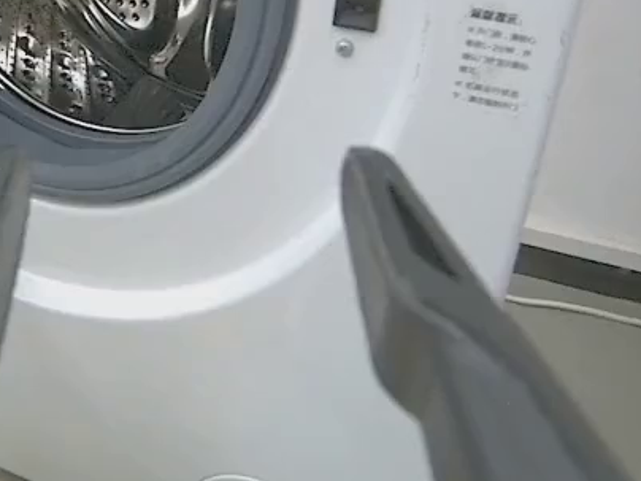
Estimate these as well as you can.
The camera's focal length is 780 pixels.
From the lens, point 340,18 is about 15.4 inches away.
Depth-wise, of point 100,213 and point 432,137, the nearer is point 432,137.
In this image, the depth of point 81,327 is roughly 21.2 inches.
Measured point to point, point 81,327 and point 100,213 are 3.4 inches apart.
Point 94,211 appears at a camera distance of 20.0 inches.
